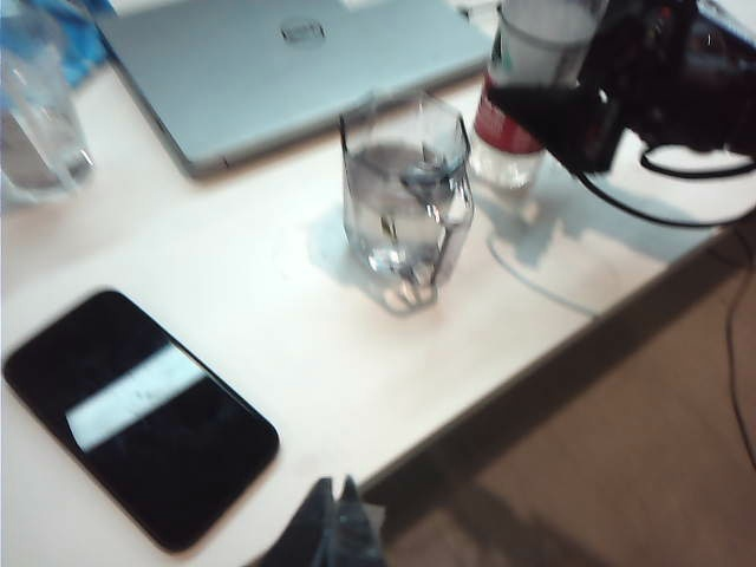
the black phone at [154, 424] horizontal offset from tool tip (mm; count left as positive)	126
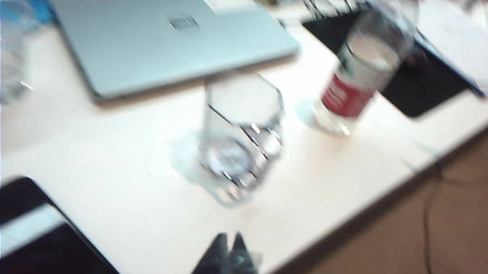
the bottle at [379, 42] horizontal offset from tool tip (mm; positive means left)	-131
